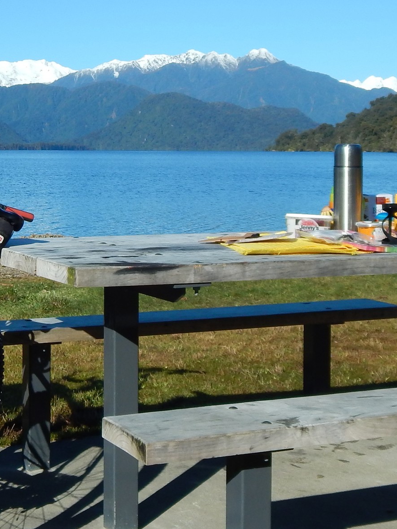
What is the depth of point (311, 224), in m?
4.371
